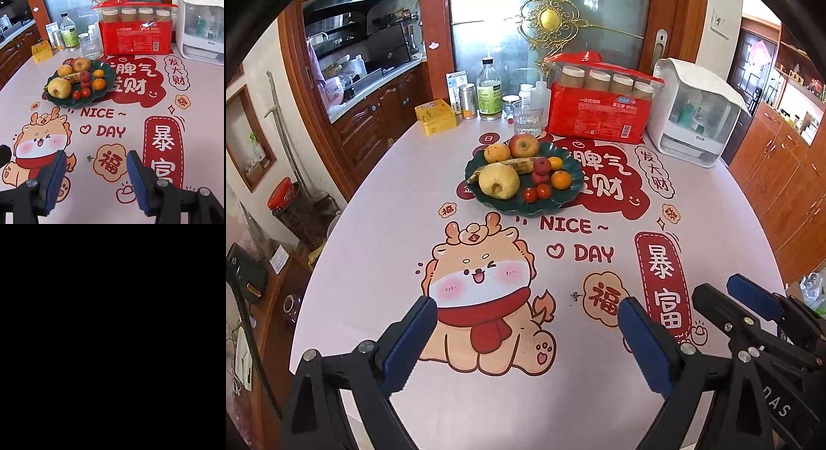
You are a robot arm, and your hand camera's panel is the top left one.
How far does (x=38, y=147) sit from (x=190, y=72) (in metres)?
0.558

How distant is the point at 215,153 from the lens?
0.297m

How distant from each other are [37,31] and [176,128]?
2.072 meters

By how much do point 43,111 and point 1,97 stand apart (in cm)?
28.3

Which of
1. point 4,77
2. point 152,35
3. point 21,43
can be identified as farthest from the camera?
point 21,43

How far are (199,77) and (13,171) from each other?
2.166 feet

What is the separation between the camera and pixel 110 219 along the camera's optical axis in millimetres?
237

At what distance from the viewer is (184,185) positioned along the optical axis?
264 mm

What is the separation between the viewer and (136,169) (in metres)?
0.099

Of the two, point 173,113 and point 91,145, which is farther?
point 173,113

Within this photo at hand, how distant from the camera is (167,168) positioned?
294 millimetres

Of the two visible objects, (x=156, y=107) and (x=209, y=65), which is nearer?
(x=156, y=107)

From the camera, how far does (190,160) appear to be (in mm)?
297

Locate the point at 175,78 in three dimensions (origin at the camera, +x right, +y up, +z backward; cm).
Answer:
(22.0, 11.4, -47.5)

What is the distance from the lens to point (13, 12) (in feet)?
5.157

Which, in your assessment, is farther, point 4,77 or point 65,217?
point 4,77

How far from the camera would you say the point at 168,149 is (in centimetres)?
32.1

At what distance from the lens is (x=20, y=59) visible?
143.6cm

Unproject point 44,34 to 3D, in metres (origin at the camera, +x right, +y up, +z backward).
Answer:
(-0.380, 0.453, -0.722)

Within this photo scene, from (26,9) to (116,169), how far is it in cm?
233.9

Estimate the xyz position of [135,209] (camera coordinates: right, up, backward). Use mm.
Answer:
(51, -188, -247)

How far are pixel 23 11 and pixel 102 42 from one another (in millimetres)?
1936

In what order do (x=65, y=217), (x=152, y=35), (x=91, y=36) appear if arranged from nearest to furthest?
(x=65, y=217) → (x=152, y=35) → (x=91, y=36)
